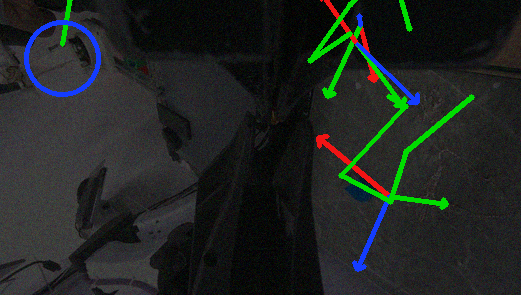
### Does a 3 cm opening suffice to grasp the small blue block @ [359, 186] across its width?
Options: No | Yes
No

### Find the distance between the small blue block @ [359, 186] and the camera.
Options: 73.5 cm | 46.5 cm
46.5 cm

